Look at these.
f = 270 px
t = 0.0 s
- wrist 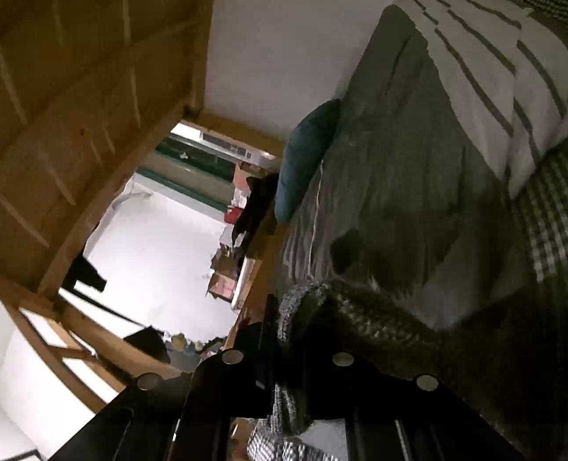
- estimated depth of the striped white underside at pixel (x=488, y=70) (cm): 21.4
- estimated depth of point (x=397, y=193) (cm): 38.9
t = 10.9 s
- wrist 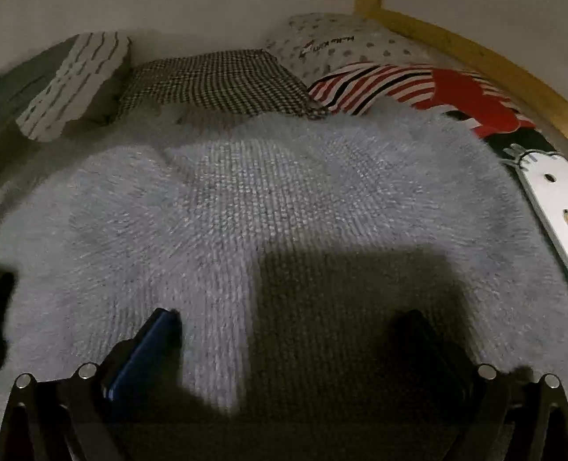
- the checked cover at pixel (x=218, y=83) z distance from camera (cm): 59.4
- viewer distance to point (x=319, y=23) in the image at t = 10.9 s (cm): 65.4
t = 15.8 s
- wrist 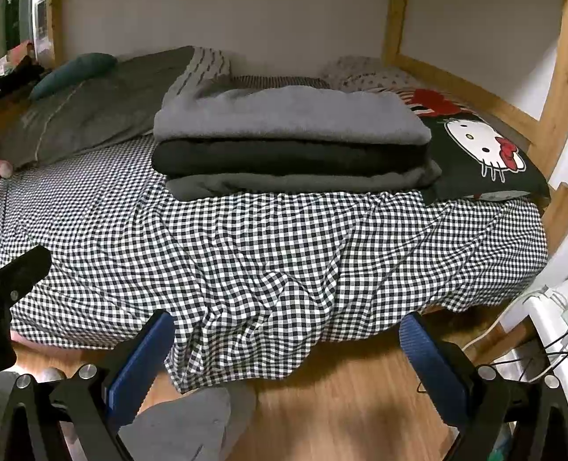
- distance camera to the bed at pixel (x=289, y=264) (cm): 41.1
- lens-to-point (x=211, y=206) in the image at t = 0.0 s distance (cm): 233.6
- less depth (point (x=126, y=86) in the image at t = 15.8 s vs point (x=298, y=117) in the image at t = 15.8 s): point (x=298, y=117) in the image at t = 15.8 s
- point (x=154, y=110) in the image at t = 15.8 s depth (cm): 71.6
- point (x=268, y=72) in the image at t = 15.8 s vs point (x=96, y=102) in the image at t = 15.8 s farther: point (x=268, y=72) in the image at t = 15.8 s
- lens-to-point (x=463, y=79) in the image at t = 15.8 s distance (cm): 78.1
